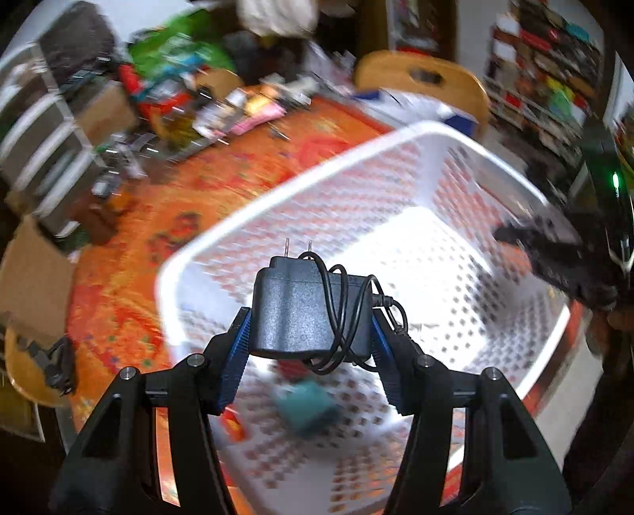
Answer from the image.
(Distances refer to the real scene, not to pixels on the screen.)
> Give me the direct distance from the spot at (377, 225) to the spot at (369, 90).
That's roughly 56.1 cm.
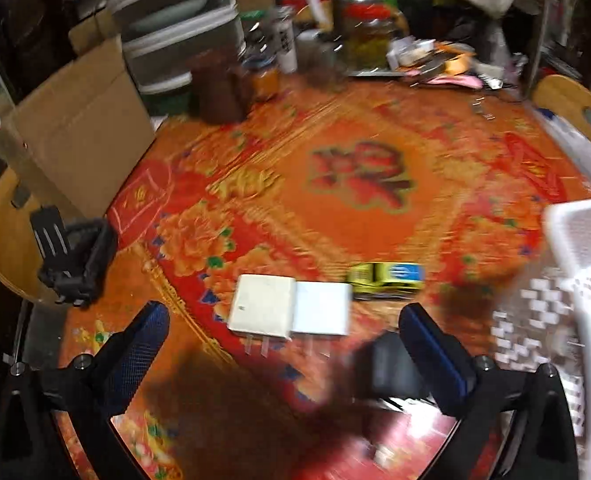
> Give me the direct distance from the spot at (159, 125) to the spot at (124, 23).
That's roughly 22.8 cm.
